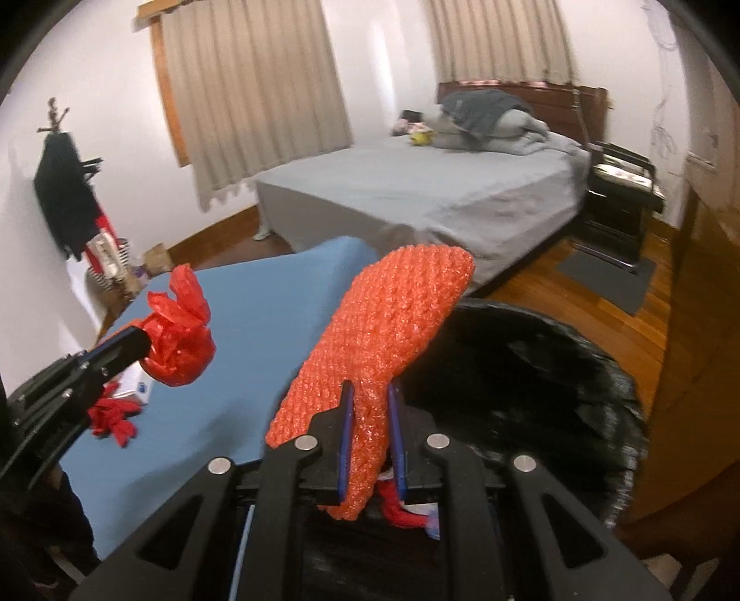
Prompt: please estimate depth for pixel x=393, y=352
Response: Roughly 11.6 cm.

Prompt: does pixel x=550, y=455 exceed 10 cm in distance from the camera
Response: yep

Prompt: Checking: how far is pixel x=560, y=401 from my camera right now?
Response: 24.5 cm, roughly.

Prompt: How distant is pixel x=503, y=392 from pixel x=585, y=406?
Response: The distance is about 13.0 cm.

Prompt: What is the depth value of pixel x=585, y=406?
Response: About 20.3 cm from the camera.

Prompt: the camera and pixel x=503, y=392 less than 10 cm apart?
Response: nope

